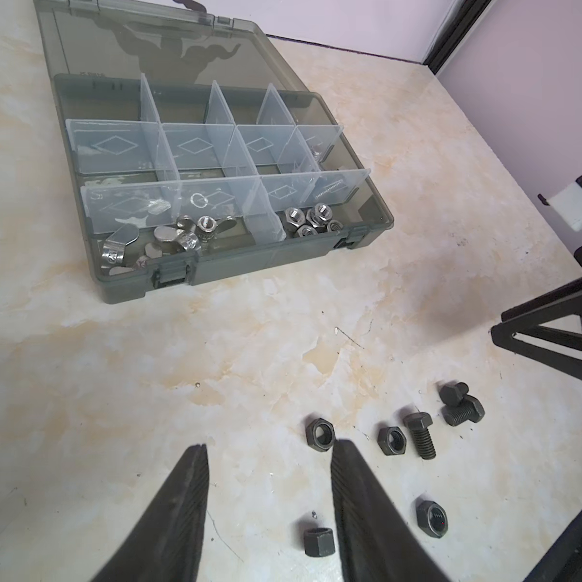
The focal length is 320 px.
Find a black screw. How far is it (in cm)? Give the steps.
Pixel: (419, 421)
Opposite edges: (415, 414), (434, 457)
Span in pixels = √((434 - 415)² + (457 - 414)²) = 47 px
Actual span ≈ 3.9 cm
Distance = focal length · actual span / span in pixels = 320 · 3.9 / 47 = 26.6 cm
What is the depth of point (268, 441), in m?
0.254
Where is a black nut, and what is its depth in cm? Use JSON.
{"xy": [318, 431], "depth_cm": 26.9}
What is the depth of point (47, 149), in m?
0.302
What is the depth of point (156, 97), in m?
0.332
